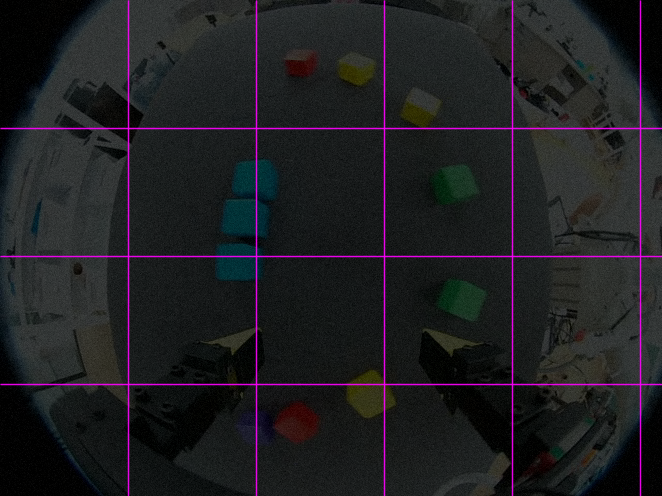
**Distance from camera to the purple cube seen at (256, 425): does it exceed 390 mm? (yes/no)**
No.

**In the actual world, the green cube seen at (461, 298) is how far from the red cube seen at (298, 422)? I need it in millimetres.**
187 mm or so.

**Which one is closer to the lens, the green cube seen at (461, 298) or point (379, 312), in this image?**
That's the green cube seen at (461, 298).

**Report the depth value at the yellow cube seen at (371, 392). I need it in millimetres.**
Estimated at 158 mm.

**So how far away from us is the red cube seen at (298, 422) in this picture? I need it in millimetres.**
157 mm from the camera.

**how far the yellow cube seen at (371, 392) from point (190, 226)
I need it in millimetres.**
Looks like 250 mm.

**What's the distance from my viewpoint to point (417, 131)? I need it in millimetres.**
About 206 mm from the camera.

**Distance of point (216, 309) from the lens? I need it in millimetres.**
Roughly 195 mm from the viewpoint.

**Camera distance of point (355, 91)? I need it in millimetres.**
The camera is 211 mm from point (355, 91).

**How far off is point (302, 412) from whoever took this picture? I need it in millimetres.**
Point (302, 412) sits about 172 mm away.

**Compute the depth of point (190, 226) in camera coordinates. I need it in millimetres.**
Somewhere near 202 mm.

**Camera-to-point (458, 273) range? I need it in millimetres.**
I'd say 193 mm.

